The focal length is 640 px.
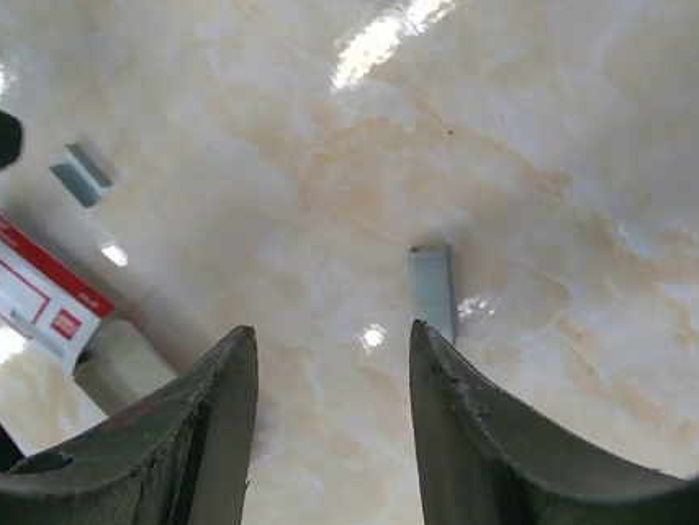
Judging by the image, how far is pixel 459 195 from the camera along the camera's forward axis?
0.207 meters

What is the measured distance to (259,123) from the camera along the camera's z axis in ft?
0.715

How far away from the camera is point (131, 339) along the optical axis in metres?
0.258

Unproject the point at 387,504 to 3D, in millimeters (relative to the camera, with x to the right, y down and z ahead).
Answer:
(15, 94, 252)

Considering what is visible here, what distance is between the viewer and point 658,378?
20.7 centimetres

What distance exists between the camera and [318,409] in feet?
0.810

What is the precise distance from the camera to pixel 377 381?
236 mm

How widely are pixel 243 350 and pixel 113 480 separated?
6.6cm

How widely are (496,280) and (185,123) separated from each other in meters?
0.121

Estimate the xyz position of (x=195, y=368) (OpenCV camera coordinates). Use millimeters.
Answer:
(-26, 18, 111)

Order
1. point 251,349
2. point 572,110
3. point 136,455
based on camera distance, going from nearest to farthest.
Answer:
point 136,455
point 251,349
point 572,110

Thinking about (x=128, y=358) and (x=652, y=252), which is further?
(x=128, y=358)

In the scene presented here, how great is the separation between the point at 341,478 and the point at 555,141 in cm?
15.1

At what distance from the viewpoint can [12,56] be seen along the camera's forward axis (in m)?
0.237

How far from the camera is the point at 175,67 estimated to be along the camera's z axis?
22.0 cm

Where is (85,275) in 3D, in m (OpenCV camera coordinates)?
(-0.106, 0.005, 0.258)

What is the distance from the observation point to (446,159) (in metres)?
0.204

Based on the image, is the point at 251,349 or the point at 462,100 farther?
the point at 462,100

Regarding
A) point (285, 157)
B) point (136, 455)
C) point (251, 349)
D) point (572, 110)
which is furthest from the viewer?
point (285, 157)

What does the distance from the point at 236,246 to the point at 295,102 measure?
5.7 centimetres

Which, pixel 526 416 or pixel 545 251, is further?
pixel 545 251

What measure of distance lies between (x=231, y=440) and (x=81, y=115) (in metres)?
0.172

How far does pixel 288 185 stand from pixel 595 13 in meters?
0.109
